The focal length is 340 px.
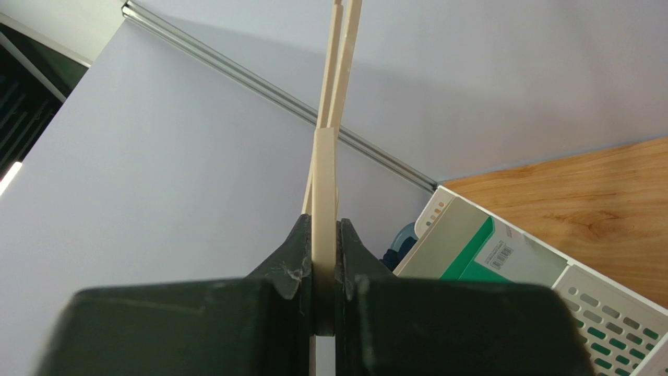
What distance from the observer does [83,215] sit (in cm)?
73.3

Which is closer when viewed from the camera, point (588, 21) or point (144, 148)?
point (588, 21)

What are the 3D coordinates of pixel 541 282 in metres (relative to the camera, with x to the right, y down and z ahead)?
(0.219, 0.099, 0.345)

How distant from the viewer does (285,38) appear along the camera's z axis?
70.5cm

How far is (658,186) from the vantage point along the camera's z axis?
507 millimetres

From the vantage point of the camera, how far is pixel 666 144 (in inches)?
20.67

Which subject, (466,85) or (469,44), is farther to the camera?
(466,85)

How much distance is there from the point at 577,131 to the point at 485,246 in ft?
1.418

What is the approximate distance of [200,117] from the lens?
33.69 inches

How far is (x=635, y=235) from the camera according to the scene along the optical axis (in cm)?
50.2

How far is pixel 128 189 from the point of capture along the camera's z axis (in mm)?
772

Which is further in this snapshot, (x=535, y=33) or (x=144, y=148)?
(x=144, y=148)

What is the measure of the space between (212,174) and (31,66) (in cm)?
255.3

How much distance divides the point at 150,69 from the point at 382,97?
0.578 m

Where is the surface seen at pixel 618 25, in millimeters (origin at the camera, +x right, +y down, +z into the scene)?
(356, -198, 411)

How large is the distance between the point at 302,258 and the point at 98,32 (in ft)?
5.167

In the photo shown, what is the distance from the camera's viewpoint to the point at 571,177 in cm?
63.9

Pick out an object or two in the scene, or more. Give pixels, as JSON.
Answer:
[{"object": "hanger", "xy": [326, 173]}]
